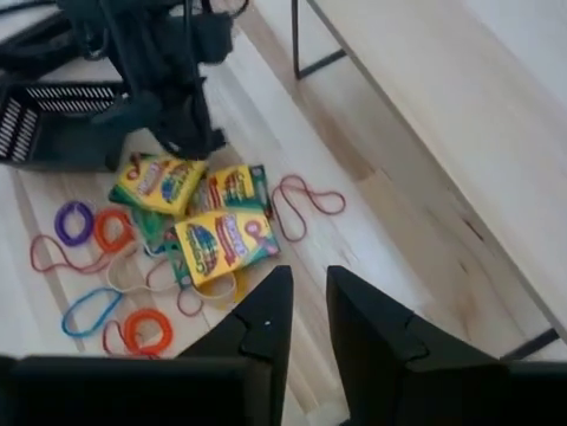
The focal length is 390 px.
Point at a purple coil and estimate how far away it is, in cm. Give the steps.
Position in the image: (77, 240)
Endpoints: (74, 201), (74, 245)
Size in the image = 245 − 201 = 44 px
Physical size ≈ 5.6 cm
Depth = focal length × physical size ÷ size in the image = 390 × 5.6 ÷ 44 = 49.6 cm
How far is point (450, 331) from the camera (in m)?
0.39
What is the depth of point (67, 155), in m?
0.49
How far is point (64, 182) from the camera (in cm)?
48.5
